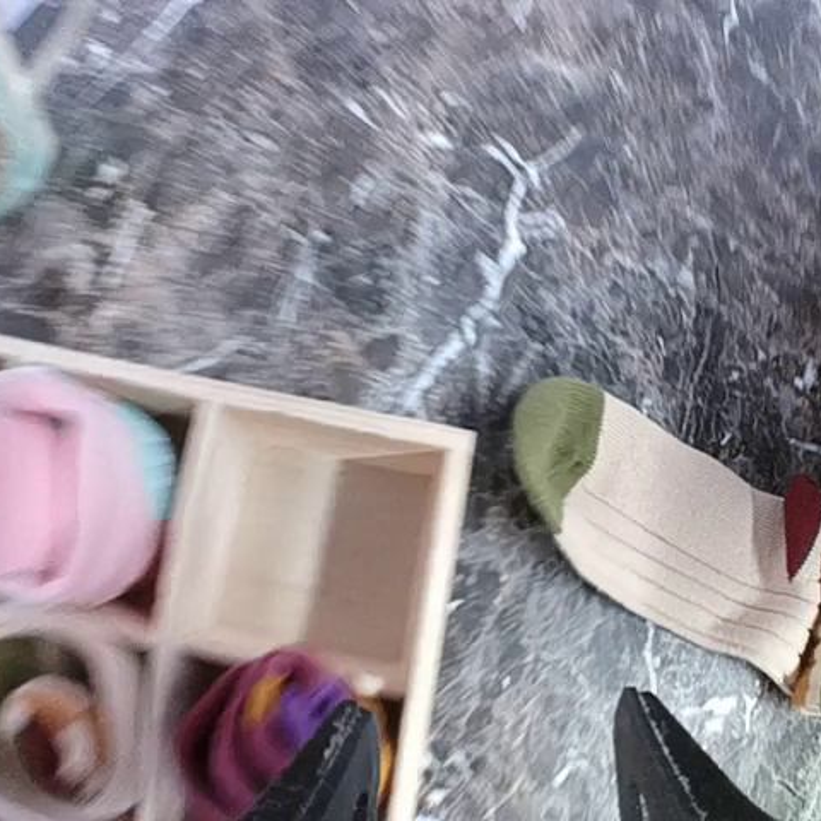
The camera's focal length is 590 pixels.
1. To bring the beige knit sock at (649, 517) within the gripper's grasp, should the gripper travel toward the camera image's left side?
no
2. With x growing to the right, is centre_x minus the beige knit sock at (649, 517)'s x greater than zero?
no
